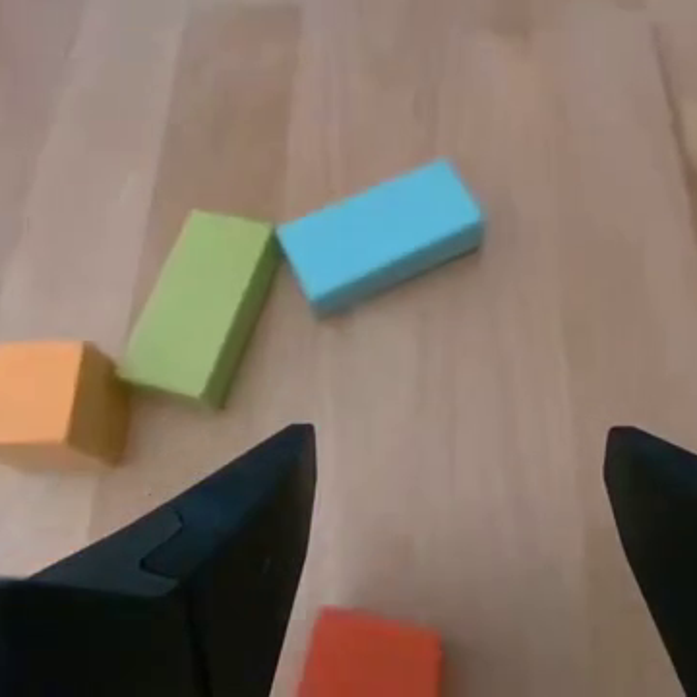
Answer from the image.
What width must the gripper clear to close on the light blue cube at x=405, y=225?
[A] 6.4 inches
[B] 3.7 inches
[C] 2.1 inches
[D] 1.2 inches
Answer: D
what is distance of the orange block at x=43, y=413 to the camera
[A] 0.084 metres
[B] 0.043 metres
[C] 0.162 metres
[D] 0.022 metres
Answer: C
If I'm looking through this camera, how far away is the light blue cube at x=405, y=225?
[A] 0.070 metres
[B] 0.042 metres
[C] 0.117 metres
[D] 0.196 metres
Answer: D
